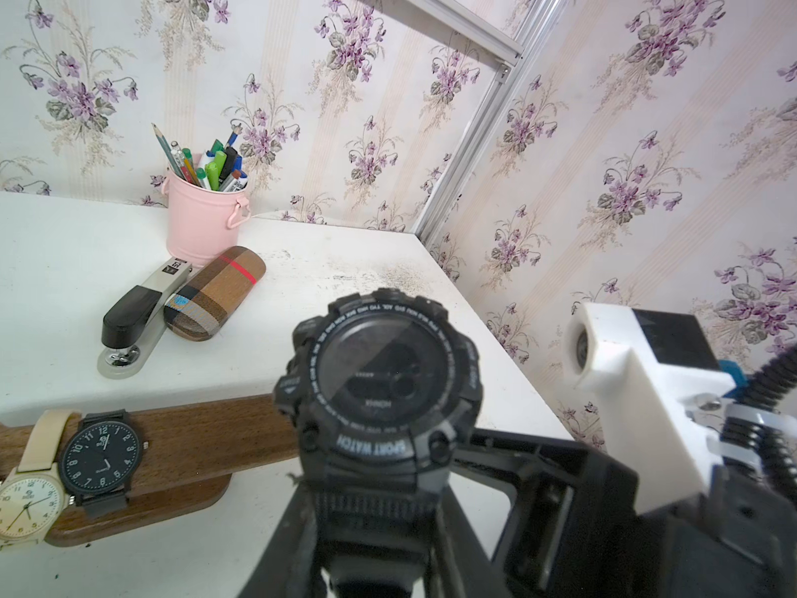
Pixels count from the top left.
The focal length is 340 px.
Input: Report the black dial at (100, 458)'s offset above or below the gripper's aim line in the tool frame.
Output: down: 87 mm
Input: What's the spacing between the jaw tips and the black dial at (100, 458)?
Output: 203 mm
